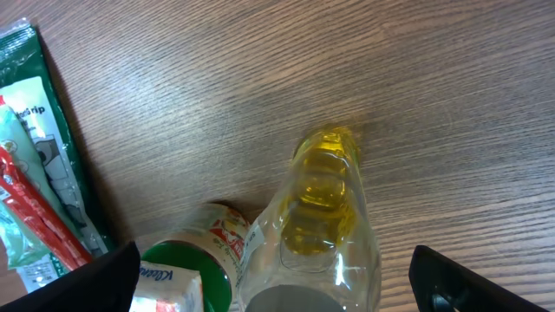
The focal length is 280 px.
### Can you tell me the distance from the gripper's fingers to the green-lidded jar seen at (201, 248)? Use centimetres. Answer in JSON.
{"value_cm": 9.5}

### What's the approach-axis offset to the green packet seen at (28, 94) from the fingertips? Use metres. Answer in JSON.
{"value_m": 0.158}

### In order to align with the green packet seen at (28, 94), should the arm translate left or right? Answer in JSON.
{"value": "left"}

